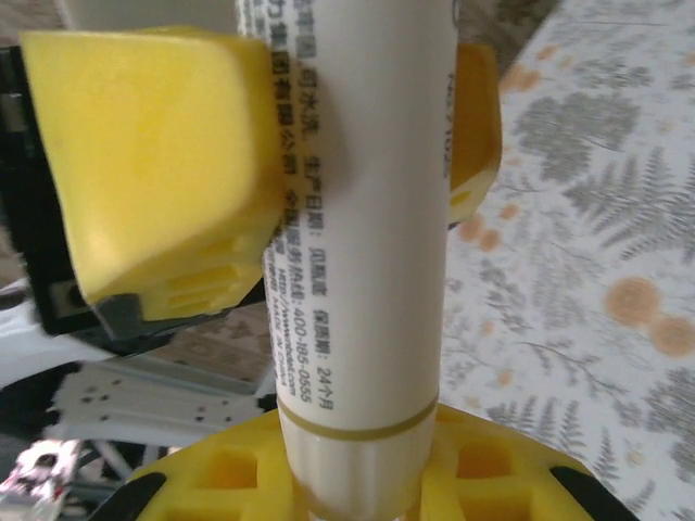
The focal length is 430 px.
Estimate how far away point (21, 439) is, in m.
0.35
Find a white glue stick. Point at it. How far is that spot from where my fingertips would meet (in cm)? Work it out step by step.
Where the fingertips would meet: at (356, 421), depth ≈ 9.3 cm
White glue stick: at (363, 67), depth ≈ 3.9 cm
Forward = object depth − fingertip depth = 3.9 − 9.3 = -5.4 cm
Right of the fingertips ≈ 0.0 cm
Down from the fingertips ≈ -5.3 cm
Distance = √(forward² + right² + down²) = √((-5.4)² + 0.0² + (-5.3)²) = 7.6 cm
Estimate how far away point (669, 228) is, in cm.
33.4
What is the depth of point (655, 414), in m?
0.30
